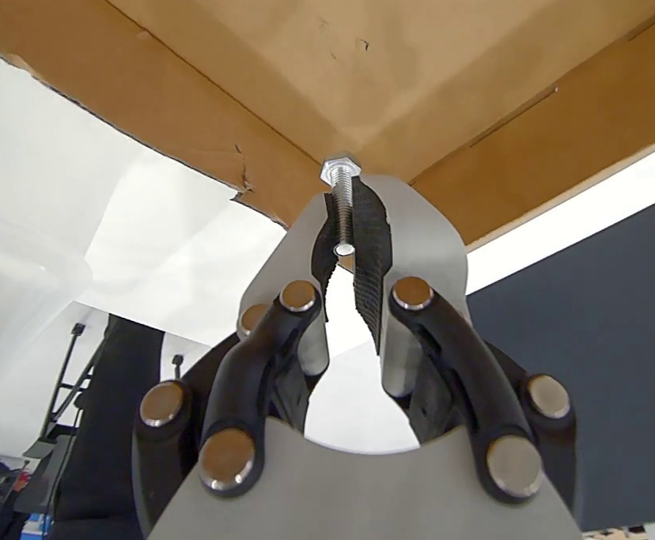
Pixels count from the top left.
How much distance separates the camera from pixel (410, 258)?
approx. 9.8 cm
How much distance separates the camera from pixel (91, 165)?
approx. 23.9 cm
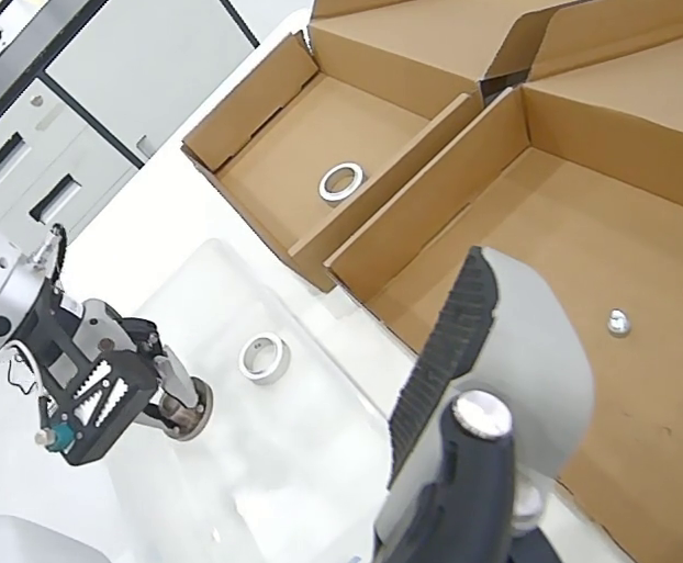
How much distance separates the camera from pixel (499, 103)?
approx. 46.4 cm
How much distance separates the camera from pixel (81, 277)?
approx. 74.5 cm
